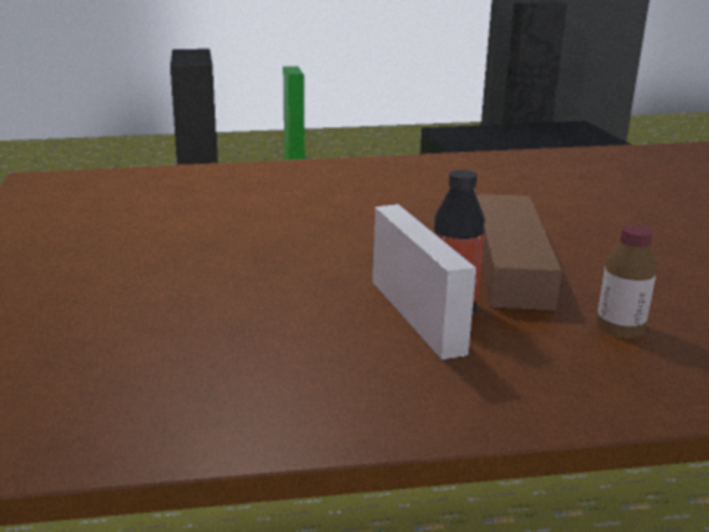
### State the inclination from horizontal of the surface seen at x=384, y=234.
About 90°.

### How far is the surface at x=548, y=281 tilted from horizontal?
About 90°.

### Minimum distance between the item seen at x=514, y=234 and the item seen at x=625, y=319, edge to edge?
About 1.8 in.

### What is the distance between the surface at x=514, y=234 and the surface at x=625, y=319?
About 7.6 in.

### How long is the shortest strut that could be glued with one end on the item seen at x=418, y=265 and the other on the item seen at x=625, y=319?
About 6.4 in.

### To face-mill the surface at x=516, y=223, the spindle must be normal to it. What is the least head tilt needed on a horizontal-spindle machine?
About 90°.

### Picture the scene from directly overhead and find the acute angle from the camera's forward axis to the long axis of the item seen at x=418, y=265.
About 20°.

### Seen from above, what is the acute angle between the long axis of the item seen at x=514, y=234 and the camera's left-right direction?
About 86°.

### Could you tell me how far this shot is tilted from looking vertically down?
About 66°.

